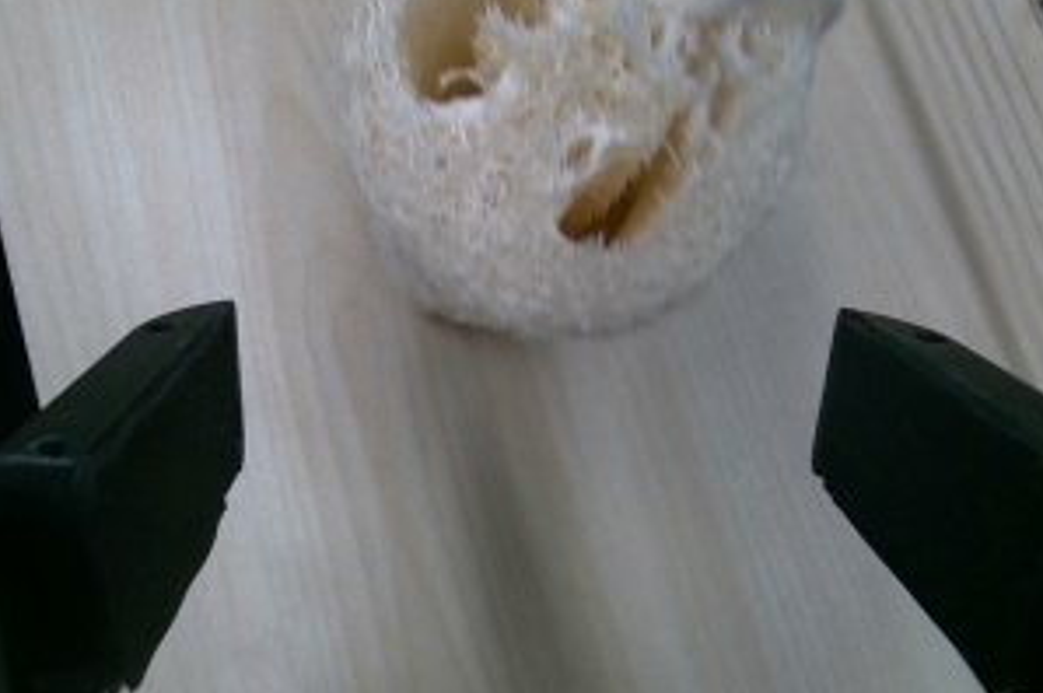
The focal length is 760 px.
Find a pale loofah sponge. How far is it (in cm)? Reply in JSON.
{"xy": [596, 12], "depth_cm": 9.1}
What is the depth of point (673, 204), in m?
0.10
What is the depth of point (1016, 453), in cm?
6.6
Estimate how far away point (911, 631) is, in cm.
15.6
